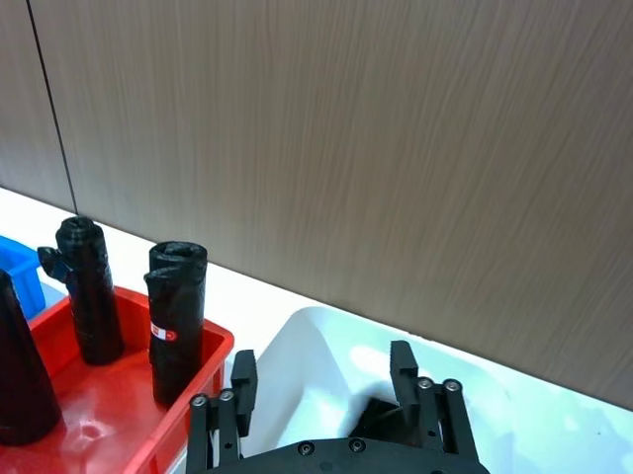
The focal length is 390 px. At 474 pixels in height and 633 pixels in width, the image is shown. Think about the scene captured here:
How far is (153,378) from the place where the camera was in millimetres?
370

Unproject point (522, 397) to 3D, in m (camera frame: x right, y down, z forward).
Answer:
(0.245, 0.188, 0.454)

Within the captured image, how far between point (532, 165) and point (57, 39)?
578 mm

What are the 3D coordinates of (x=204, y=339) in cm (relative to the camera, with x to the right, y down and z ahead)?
(-10.8, 10.0, 38.1)

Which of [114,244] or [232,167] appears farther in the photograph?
[114,244]

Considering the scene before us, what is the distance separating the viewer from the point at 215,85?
446 millimetres

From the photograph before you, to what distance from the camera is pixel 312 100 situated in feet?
1.355

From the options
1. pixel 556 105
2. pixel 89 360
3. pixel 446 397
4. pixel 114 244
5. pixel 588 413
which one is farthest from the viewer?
pixel 114 244

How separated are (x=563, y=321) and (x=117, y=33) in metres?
0.610

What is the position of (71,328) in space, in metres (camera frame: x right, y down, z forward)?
(-0.248, 0.093, 0.394)

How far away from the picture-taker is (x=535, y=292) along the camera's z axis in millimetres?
422

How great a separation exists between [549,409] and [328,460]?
0.456 m

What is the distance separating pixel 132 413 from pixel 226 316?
16.3 cm

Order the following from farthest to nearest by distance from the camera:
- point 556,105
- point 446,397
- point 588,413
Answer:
point 588,413 → point 556,105 → point 446,397

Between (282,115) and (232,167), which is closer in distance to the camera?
(282,115)

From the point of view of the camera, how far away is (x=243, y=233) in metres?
0.535

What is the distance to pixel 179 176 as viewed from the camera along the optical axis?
52.8 cm

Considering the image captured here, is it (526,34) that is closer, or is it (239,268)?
(526,34)

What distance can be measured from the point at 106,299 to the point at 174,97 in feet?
0.830

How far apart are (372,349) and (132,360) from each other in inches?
10.09

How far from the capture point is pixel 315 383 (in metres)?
0.407

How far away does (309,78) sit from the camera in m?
0.403

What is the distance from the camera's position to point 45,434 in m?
0.341
